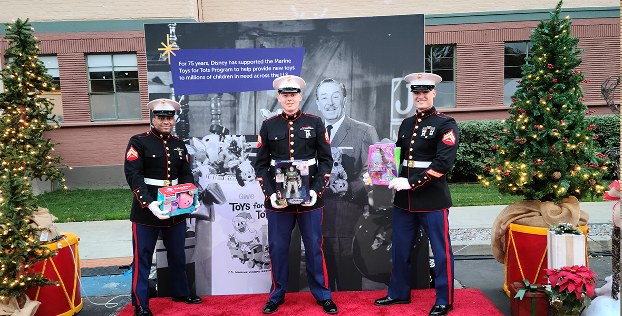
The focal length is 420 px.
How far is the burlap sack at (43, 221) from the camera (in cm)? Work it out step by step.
Endpoints: (33, 211), (59, 235)
Real span: about 32.3 cm
Span in pixels = sqrt((59 - 33)^2 + (235 - 211)^2) = 35 px
Depth = focal length * real span / span in pixels = 420 * 32.3 / 35 = 387.6 cm
